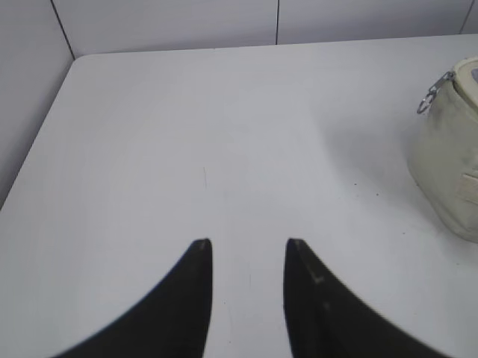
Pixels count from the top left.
- Lateral offset, tool tip to the bag at (x=448, y=165)? (in meters) Round it. Number only. Use signs: + is right.
= 0.22
